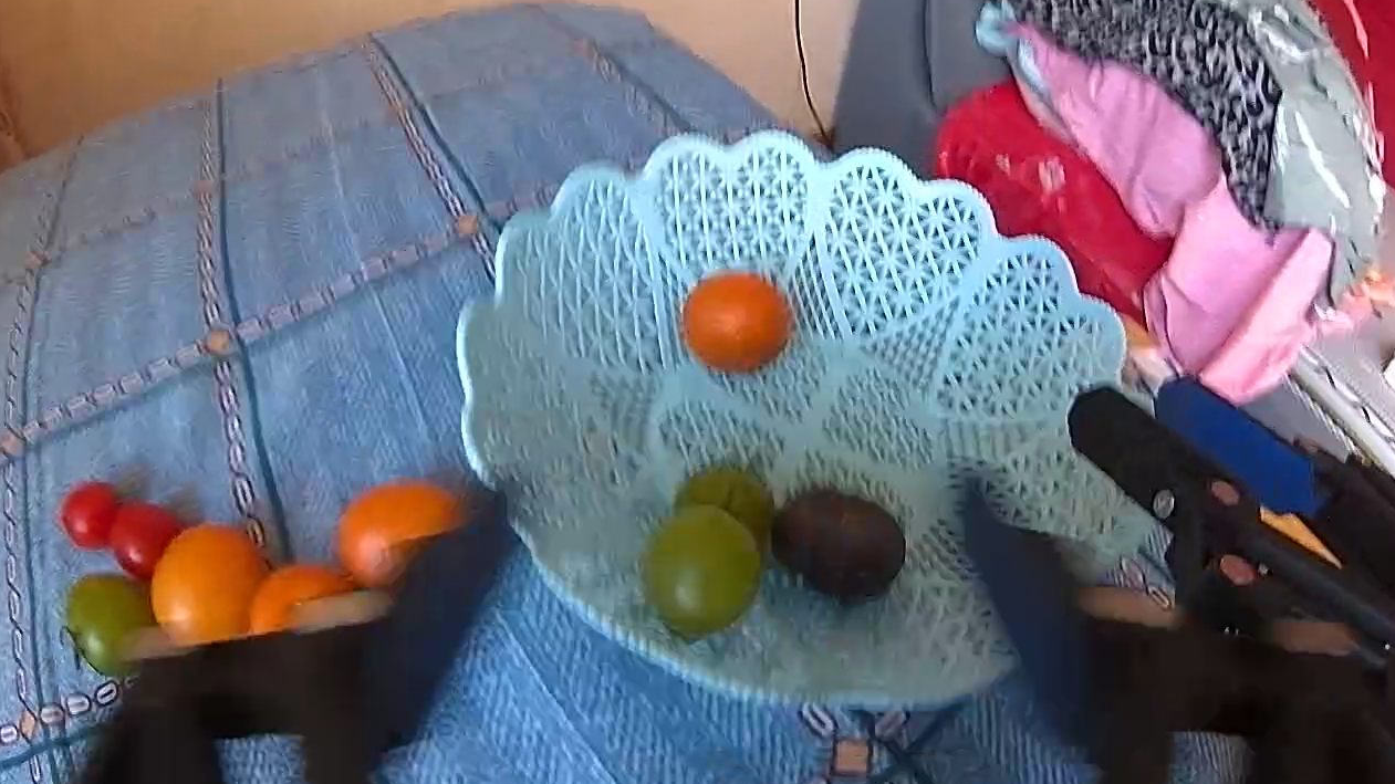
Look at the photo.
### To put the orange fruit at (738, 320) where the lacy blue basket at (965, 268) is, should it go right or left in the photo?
right

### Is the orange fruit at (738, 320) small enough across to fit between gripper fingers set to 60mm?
Yep

